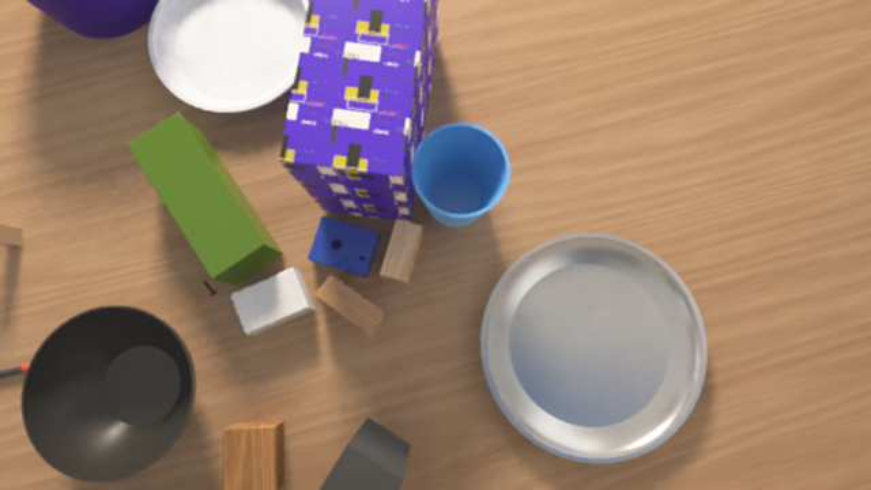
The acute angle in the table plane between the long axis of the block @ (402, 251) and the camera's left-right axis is 74°.
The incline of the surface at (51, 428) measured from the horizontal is 62°.
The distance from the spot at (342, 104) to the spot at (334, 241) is 7in.
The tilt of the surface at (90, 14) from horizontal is 85°.
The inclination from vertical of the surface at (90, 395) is 43°.
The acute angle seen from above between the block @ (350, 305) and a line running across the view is 35°.
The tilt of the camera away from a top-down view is 9°.
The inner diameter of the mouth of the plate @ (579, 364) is 9in.
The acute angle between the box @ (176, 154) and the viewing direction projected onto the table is 37°.
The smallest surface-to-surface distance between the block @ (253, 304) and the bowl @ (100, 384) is 2in.
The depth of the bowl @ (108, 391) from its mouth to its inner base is 2in.
